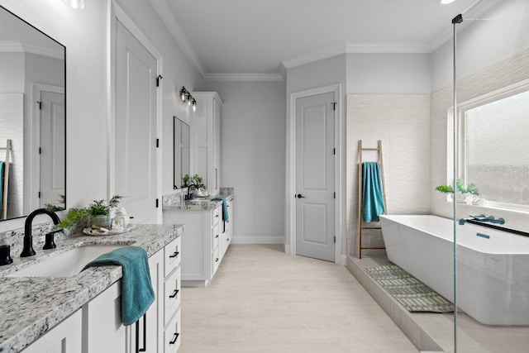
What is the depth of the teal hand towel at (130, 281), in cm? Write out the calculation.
Endpoints: (100, 255), (144, 314)
Actual size ≈ 28.9 cm
Apparent size = √((144 - 100)² + (314 - 255)²) = 74 px
Focal length ≈ 280 px
Distance from the camera = focal length × actual size / apparent size = 280 × 28.9 / 74 = 109.4 cm
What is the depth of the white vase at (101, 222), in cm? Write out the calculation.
Endpoints: (89, 221), (111, 221)
Actual size ≈ 12.1 cm
Apparent size = 111 - 89 = 22 px
Distance from the camera = focal length × actual size / apparent size = 280 × 12.1 / 22 = 154.0 cm
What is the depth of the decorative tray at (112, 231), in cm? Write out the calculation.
Endpoints: (82, 232), (135, 228)
Actual size ≈ 29.0 cm
Apparent size = √((135 - 82)² + (232 - 228)²) = 53 px
Distance from the camera = focal length × actual size / apparent size = 280 × 29.0 / 53 = 153.2 cm
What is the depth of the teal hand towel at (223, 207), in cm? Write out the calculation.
Endpoints: (214, 197), (228, 221)
Actual size ≈ 37.2 cm
Apparent size = √((228 - 214)² + (221 - 197)²) = 28 px
Distance from the camera = focal length × actual size / apparent size = 280 × 37.2 / 28 = 372.0 cm
